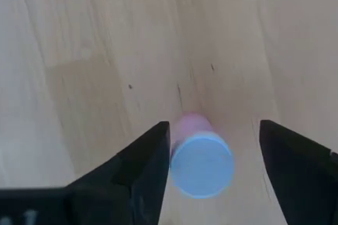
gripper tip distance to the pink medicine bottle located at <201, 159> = 1.5cm.
